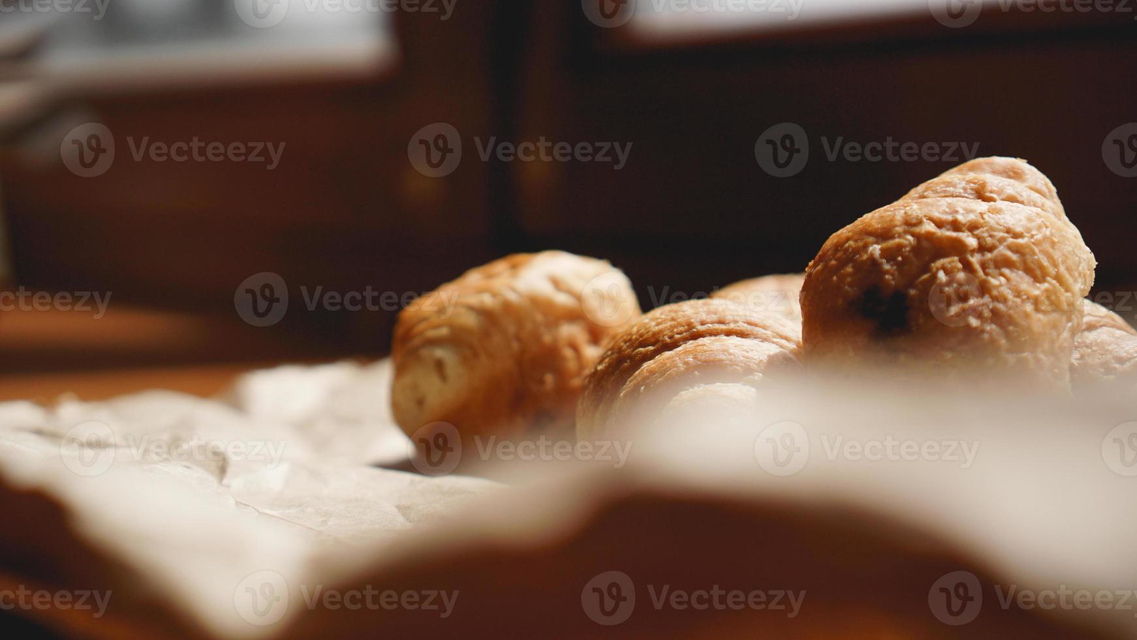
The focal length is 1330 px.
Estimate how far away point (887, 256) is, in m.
0.36
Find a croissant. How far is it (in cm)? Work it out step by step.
Pixel: (954, 279)
Endpoints: (801, 306), (1092, 256)
Apparent span = √((1092 - 801)² + (306 - 256)²) = 295 px
Actual span ≈ 8.0 cm
Depth = focal length · actual span / apparent span = 1330 · 8.0 / 295 = 36.1 cm
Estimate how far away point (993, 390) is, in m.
0.35
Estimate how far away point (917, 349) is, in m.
0.35
